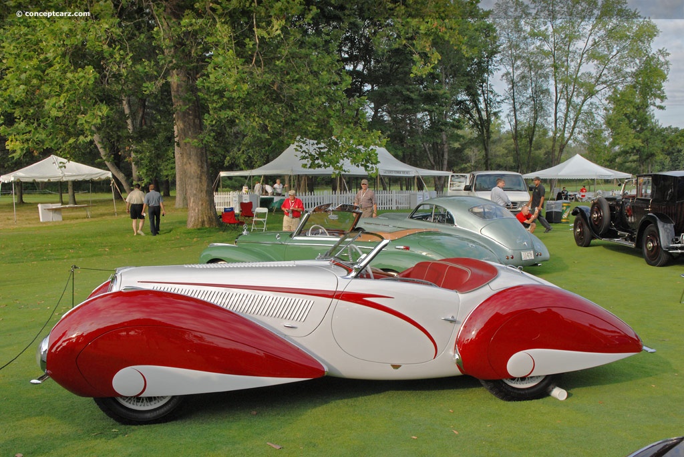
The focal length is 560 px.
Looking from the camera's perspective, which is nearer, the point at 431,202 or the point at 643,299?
the point at 643,299

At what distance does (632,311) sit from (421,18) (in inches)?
600

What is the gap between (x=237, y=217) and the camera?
2120 centimetres

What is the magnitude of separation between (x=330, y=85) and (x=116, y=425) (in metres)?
14.7

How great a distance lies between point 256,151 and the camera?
3669cm

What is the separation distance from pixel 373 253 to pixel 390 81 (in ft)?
133

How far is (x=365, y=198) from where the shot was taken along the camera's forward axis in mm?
15062

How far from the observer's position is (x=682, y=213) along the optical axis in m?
11.3

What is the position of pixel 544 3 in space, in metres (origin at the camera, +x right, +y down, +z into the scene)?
(17.96, -19.98, 49.78)

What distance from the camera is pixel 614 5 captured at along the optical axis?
157 feet

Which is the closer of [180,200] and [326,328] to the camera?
[326,328]

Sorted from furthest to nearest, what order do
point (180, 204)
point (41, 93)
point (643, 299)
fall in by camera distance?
point (180, 204) > point (41, 93) > point (643, 299)

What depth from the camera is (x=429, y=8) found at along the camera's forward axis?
20.0 m

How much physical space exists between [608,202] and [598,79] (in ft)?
142

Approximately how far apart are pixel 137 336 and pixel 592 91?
55194mm

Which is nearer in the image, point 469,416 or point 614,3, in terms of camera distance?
point 469,416

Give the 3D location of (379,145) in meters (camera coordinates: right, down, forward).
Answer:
(1.09, -2.39, 16.12)

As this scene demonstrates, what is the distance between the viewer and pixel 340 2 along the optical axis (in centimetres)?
2475

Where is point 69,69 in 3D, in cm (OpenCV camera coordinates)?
(-698, -407, 1432)

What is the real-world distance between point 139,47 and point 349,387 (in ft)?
50.1

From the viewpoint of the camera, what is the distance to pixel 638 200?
12703 millimetres

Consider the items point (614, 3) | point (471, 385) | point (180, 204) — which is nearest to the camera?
point (471, 385)

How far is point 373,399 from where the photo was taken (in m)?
4.66
